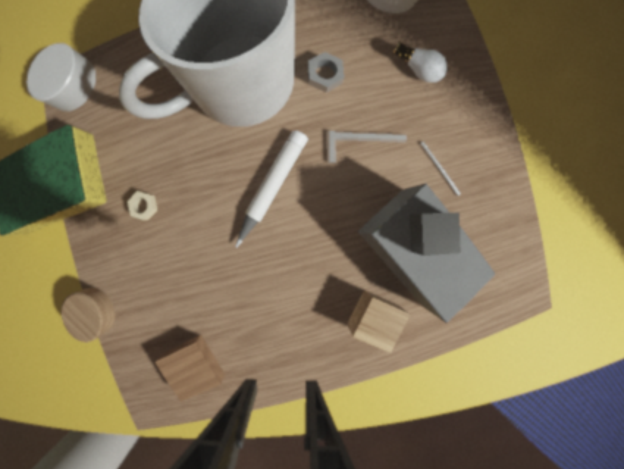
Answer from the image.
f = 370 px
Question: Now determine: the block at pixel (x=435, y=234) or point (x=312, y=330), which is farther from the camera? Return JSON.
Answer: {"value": "point (x=312, y=330)"}

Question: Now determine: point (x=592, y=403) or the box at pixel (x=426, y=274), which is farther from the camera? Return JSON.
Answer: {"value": "point (x=592, y=403)"}

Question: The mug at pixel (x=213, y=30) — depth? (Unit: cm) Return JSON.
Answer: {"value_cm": 24.1}

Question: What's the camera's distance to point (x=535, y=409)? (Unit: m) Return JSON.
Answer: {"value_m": 1.171}

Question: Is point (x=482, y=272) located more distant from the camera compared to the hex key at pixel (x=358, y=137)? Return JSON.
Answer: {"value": false}

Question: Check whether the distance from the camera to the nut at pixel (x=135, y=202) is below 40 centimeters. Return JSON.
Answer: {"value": true}

